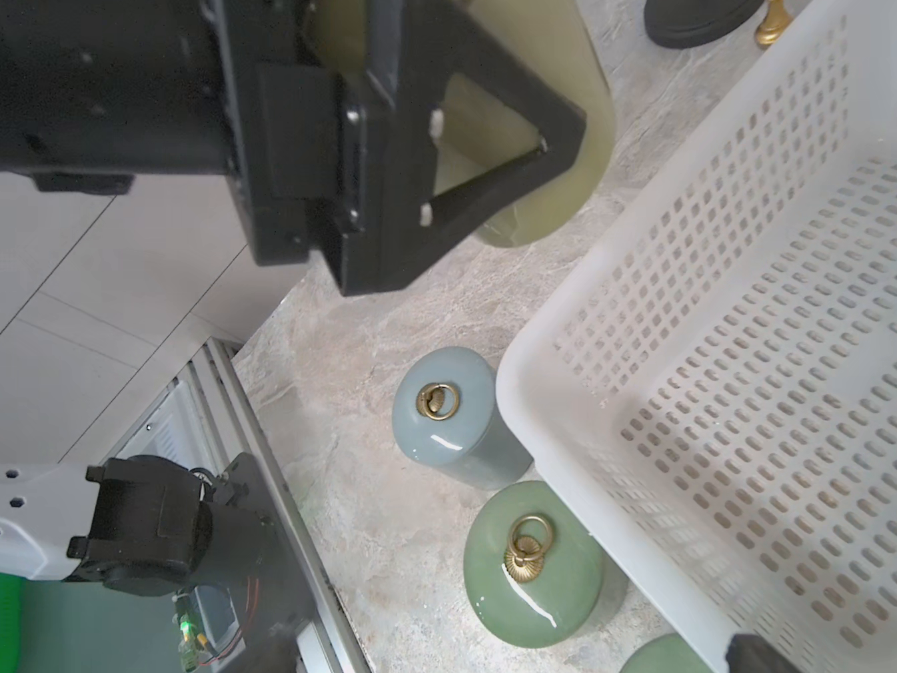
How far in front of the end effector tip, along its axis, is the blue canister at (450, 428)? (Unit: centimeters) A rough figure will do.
18 cm
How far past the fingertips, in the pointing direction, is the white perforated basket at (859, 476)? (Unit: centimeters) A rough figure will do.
16 cm
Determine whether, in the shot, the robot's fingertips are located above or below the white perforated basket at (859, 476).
Below
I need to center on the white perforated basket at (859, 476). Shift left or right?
Right
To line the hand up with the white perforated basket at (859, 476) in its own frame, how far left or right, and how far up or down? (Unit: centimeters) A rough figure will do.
Right by 20 cm, down by 7 cm
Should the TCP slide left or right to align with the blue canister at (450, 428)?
Left
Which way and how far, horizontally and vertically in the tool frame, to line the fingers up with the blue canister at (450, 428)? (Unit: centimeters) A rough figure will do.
Left by 4 cm, down by 6 cm
